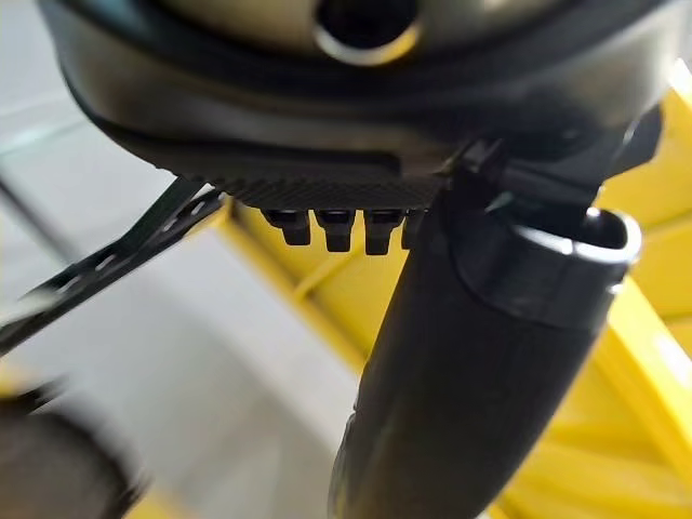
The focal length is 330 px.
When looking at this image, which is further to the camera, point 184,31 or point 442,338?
point 442,338

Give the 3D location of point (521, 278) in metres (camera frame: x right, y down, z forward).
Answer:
(0.027, 0.001, 0.056)

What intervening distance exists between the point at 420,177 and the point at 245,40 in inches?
1.38

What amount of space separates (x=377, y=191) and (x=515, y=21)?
39mm

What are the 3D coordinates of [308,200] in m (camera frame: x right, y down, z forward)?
(-0.014, -0.019, 0.085)

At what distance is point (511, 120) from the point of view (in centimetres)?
5.1

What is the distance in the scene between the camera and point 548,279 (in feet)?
0.18

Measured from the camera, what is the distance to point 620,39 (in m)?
0.04

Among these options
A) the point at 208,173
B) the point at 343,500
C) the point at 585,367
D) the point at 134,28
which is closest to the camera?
the point at 134,28

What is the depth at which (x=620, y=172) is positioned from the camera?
5.6 cm

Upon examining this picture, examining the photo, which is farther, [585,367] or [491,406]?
[585,367]

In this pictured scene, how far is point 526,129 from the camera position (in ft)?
0.17

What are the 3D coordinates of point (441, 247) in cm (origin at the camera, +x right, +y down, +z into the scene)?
(1.5, -0.5, 6.2)

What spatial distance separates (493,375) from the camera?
6.5cm

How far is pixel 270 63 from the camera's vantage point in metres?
0.05

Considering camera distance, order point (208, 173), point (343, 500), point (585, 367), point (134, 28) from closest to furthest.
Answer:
point (134, 28)
point (208, 173)
point (343, 500)
point (585, 367)

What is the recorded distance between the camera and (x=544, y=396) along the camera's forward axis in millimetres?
66

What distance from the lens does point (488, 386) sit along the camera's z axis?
0.215 ft

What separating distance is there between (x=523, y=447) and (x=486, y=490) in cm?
1.8

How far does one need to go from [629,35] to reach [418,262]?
1.80 inches

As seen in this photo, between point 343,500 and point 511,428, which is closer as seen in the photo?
point 511,428

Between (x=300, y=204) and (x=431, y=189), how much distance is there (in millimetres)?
38
